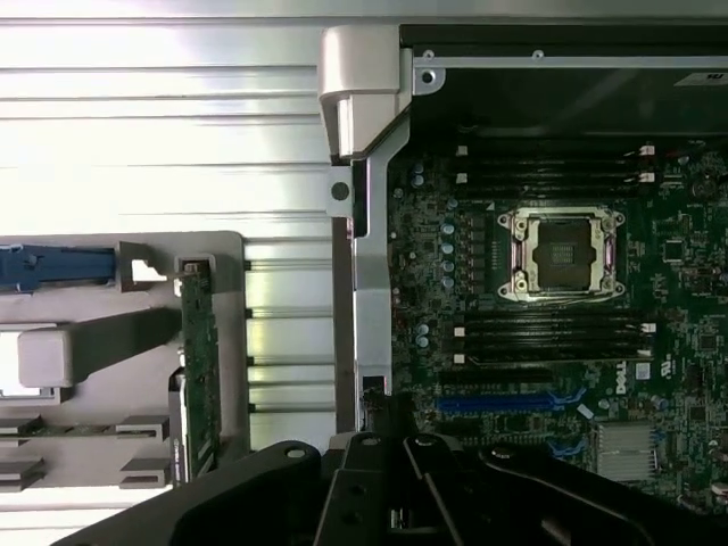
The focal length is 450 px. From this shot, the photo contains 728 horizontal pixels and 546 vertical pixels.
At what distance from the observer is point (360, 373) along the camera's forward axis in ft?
0.67

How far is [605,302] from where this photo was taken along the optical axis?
1.160ft

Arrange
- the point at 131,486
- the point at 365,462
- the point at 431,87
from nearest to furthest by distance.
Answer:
1. the point at 365,462
2. the point at 431,87
3. the point at 131,486

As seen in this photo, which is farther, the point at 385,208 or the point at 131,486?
the point at 131,486

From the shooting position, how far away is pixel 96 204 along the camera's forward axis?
1.201ft

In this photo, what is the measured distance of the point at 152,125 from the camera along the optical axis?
14.33 inches

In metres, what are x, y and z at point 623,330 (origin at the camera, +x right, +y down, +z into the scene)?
(0.208, 0.041, 0.354)

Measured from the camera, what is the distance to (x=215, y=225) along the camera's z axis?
1.204ft

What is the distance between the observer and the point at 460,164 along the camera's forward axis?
0.34 meters

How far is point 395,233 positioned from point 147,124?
8.74 inches

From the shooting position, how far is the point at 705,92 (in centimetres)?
26.3

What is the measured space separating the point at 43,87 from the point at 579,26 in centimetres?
39.7

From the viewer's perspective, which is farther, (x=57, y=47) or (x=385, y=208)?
(x=57, y=47)

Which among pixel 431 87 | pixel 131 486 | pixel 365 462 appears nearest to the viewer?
pixel 365 462

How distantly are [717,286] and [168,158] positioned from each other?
1.496 feet

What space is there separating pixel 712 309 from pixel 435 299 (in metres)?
0.23

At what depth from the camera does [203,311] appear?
1.034 ft

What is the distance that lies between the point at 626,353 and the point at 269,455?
33.7 centimetres

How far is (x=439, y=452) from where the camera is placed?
0.345 feet

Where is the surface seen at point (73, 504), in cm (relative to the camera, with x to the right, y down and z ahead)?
(-24.4, 19.1, 37.4)

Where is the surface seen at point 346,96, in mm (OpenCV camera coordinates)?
(-7, -83, 204)

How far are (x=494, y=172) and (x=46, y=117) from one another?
0.37m
